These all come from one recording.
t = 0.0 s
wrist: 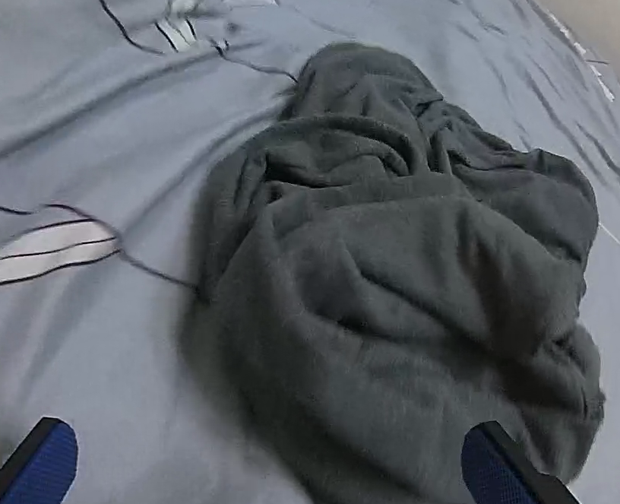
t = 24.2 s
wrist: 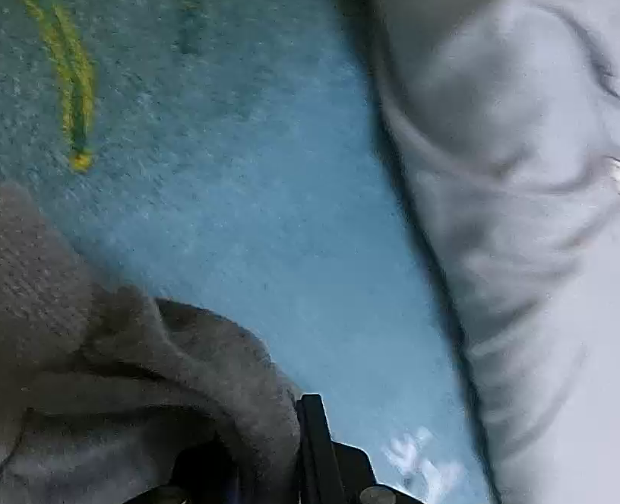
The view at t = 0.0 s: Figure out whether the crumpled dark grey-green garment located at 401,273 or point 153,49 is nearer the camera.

I'd say the crumpled dark grey-green garment located at 401,273.

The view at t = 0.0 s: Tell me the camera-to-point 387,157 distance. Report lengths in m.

0.189 meters or so.

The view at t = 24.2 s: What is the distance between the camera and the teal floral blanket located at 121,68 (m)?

I'd estimate 0.120 meters.

